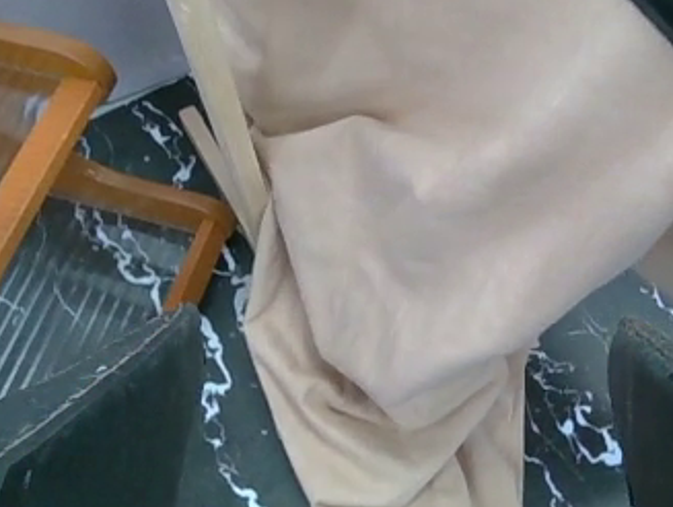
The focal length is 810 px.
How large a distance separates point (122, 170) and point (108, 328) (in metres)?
0.118

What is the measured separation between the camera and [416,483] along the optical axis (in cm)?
43.5

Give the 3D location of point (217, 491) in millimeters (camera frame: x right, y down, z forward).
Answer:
(-68, 136, 476)

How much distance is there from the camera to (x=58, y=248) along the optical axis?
0.552 meters

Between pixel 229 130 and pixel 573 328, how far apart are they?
0.261m

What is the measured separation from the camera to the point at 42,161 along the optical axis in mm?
391

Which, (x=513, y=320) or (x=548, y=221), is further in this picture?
(x=513, y=320)

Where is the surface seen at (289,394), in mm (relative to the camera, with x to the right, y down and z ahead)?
(-25, 77, 448)

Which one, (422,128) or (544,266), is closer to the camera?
(544,266)

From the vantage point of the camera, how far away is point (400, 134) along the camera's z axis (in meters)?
0.335

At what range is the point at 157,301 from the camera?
52.9 cm

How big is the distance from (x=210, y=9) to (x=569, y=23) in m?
0.130

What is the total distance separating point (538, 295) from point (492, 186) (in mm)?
42

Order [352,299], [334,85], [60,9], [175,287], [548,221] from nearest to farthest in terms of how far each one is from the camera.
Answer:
[548,221] → [334,85] → [352,299] → [175,287] → [60,9]

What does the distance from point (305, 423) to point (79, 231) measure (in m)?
0.218

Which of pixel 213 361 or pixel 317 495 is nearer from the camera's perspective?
pixel 317 495

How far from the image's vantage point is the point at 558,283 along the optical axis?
0.911ft

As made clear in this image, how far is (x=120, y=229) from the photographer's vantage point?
556mm

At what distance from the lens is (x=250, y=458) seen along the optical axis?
483mm

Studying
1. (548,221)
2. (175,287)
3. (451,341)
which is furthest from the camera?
(175,287)

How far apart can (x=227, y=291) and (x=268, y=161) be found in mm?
151

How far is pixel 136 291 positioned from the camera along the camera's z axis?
53.4 centimetres

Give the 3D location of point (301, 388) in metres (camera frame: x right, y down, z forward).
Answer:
(-0.018, 0.073, 0.446)
